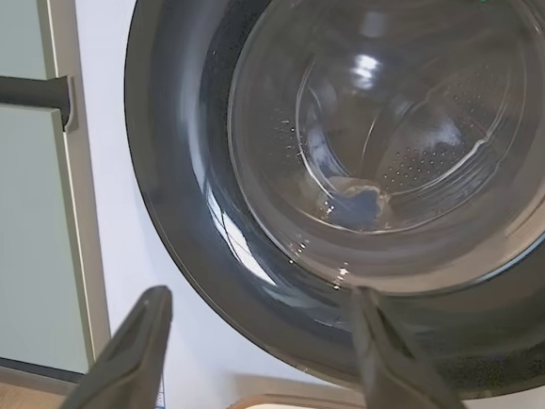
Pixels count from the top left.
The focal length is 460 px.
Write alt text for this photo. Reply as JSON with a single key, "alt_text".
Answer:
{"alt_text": "Close view of a front-loading washing machine's round door, with two gripper fingers at the bottom edge"}
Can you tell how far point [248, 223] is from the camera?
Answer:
Approx. 49.0 cm
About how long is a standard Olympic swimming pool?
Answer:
An Olympic swimming pool is 50 metres long.
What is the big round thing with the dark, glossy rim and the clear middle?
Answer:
A washing machine door
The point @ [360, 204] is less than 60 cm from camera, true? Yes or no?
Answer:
Yes
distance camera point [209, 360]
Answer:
Approx. 58.9 cm
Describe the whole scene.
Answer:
A white front-loading machine with a round, dark-rimmed glass door fills most of the view, and a perforated metal drum shows through the glass. Pale green cabinet fronts stand to the left. Two dark, blurry gripper fingers reach in from the bottom.
